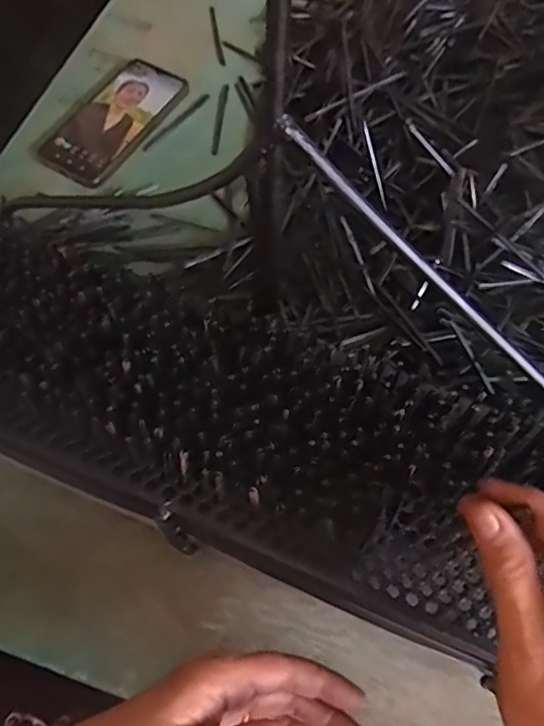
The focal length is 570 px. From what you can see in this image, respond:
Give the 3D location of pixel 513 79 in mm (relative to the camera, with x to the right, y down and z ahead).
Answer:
(215, -251, 525)

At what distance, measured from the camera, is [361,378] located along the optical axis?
12.97 inches

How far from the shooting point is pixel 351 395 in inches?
12.96

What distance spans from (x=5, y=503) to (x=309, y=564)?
0.784 feet

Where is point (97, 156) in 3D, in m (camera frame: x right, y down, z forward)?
(-0.171, -0.201, 0.578)

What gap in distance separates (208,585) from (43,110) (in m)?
0.524

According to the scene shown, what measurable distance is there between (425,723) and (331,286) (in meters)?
0.321

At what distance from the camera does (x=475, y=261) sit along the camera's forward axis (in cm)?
45.5

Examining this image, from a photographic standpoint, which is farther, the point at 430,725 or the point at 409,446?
the point at 430,725

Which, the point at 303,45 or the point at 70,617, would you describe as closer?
the point at 70,617

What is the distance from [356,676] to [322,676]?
9.7 centimetres

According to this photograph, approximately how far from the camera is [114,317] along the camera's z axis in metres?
0.361

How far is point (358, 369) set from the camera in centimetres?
33.5

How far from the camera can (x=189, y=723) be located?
0.800 feet

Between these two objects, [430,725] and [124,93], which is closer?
[430,725]

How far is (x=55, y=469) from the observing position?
363 millimetres

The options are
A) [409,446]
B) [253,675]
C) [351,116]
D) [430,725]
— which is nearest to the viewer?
[253,675]

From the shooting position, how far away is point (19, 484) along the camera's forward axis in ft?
1.404

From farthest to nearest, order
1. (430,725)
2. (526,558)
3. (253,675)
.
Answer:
(430,725) → (253,675) → (526,558)

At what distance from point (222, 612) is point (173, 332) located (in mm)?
193

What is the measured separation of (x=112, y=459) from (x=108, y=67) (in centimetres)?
48.7

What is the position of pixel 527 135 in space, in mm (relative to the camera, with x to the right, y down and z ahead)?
(203, -180, 465)

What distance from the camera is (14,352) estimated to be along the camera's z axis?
352 mm
